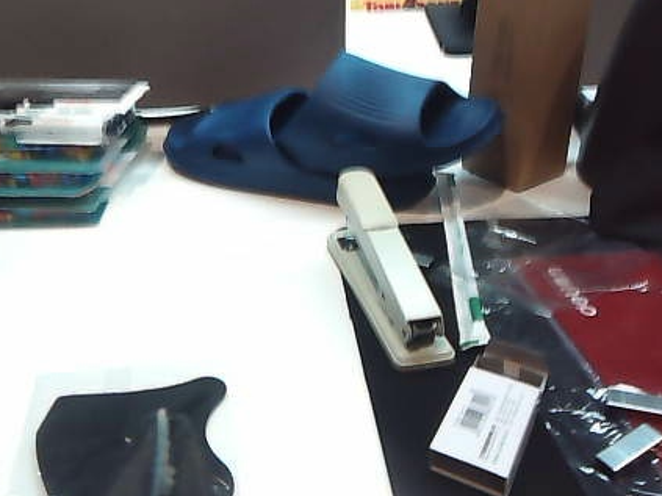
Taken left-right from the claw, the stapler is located 3.7 inches right.
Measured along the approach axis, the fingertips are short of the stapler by 12.1 inches.
